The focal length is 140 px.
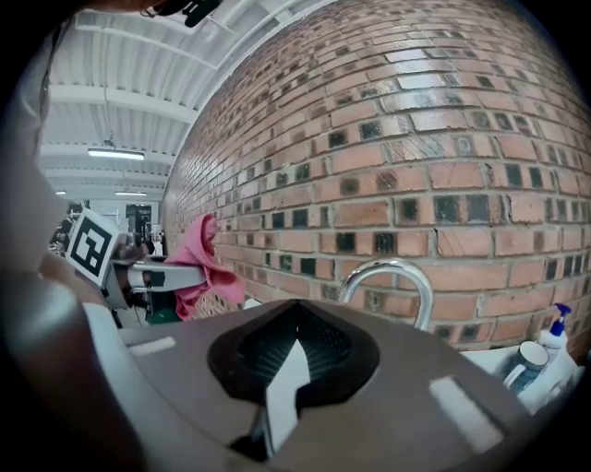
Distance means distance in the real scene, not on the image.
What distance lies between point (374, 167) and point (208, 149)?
1030mm

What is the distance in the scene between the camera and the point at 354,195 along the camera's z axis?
27.3 centimetres

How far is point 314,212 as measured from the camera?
32.9 cm

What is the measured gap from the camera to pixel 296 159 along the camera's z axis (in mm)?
352

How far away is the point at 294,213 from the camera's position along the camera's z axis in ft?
1.198

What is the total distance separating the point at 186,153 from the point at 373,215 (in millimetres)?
2021

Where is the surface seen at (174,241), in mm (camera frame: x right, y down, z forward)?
(-1806, 127, 1664)

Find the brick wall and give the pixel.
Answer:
[416,139]

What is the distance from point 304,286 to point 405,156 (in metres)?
0.375

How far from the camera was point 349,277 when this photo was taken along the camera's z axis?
0.199 meters

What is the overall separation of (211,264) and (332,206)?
25.6cm

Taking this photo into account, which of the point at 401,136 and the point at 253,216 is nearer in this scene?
the point at 401,136

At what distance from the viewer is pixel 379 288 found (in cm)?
24.8

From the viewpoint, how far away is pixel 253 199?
0.465m

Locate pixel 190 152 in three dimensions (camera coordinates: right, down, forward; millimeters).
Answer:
(-1132, -858, 1139)

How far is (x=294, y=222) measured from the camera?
1.202ft

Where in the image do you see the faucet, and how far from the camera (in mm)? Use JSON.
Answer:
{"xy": [388, 266], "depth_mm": 167}

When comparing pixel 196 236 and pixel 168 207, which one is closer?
pixel 196 236

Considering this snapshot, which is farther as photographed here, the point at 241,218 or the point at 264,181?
the point at 241,218

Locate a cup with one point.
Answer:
[528,362]
